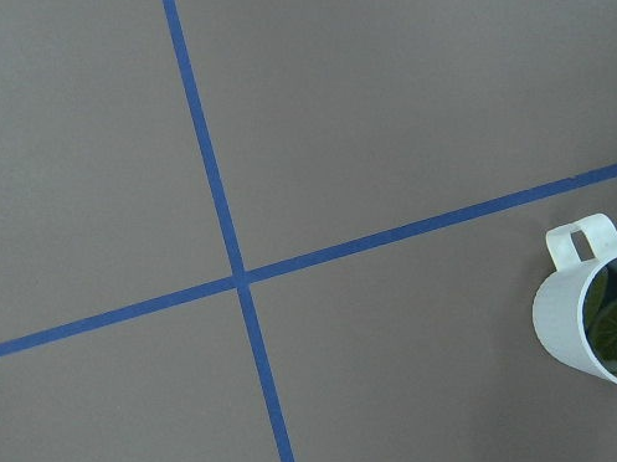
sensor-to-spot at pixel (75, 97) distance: 48 cm
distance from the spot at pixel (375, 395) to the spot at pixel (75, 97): 34 cm
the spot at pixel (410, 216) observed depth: 45 cm
